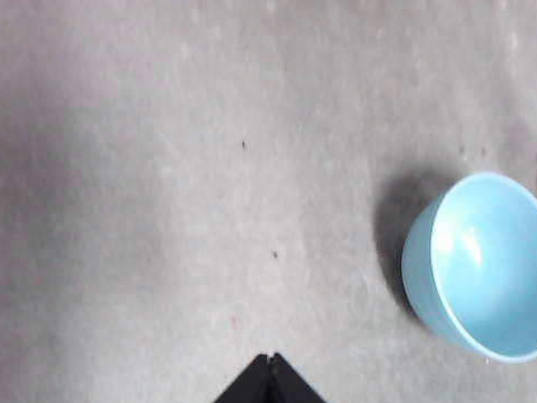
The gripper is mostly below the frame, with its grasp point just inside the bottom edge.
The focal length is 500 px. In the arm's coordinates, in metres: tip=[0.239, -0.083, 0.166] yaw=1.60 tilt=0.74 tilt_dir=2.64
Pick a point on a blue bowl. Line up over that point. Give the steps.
Blue bowl: pixel (484, 266)
Going straight down, the gripper lands at: (141, 398)
Offset right in the image: about 0.246 m
Offset up in the image: about 0.095 m
Image right, in the arm's axes = (cos(yaw), sin(yaw)) = (cos(1.60), sin(1.60)) = (-0.029, 1.000)
Image up, in the arm's axes = (-sin(yaw), cos(yaw)) = (-1.000, -0.029)
Move = offset right * image right + offset up * image up = 0.246 * (-0.029, 1.000) + 0.095 * (-1.000, -0.029) = (-0.102, 0.243) m
Target = tip + move = (0.239, -0.083) + (-0.102, 0.243) = (0.137, 0.160) m
Distance to move = sqrt((-0.102)^2 + 0.243^2) = 0.264 m
Lined up already (within 0.02 m)? 0.264 >= 0.02, so no
